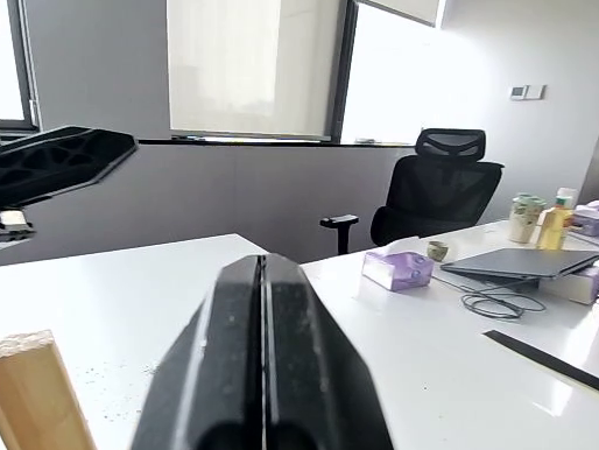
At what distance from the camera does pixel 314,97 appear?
78.7 inches

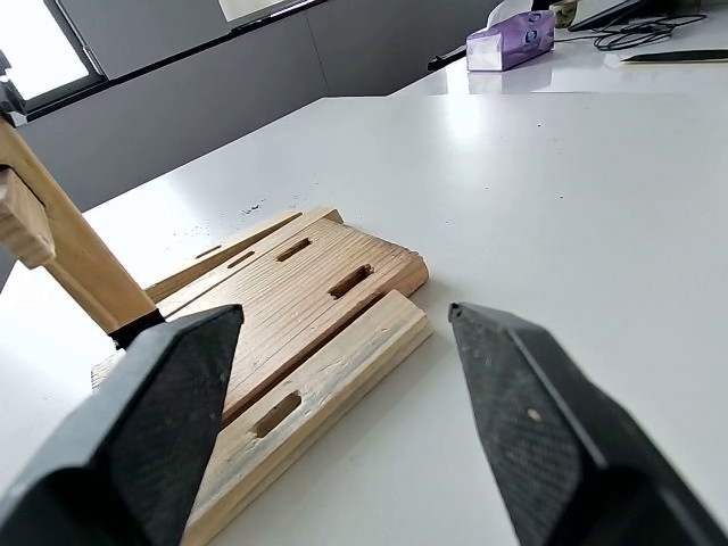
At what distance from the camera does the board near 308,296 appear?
9.8 inches

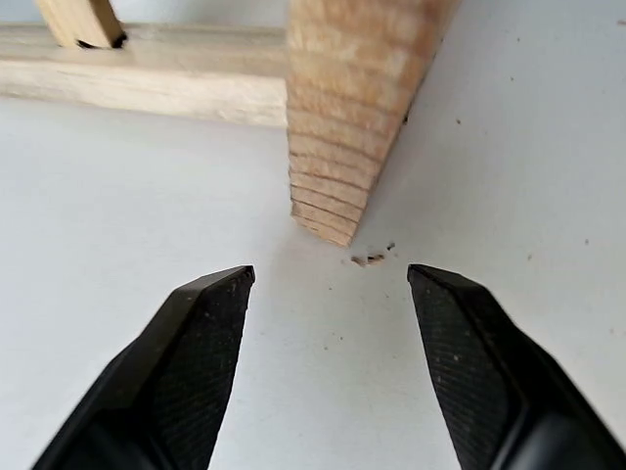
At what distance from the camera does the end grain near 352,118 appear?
2.6 inches

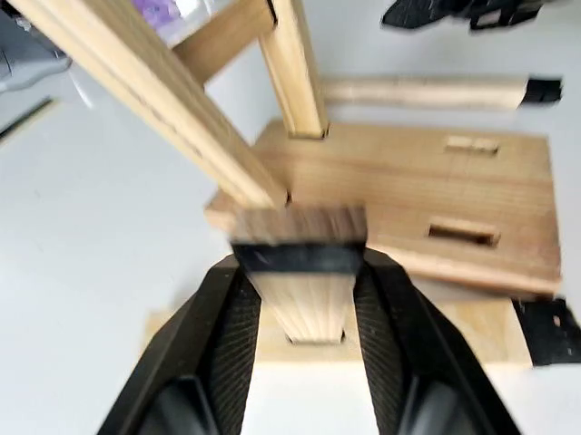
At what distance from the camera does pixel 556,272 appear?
5.5 inches

